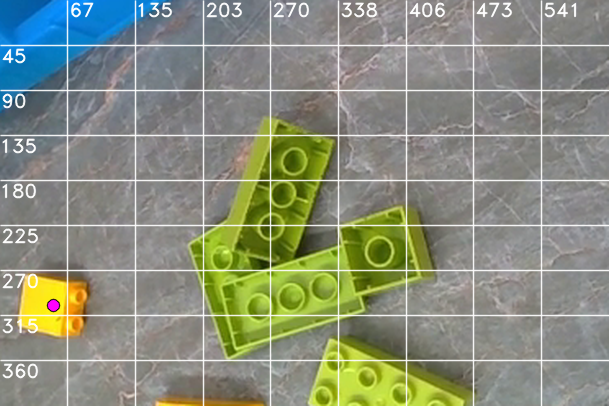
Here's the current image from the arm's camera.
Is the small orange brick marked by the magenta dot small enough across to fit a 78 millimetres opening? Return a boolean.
true

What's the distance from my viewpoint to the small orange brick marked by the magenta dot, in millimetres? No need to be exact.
372 millimetres

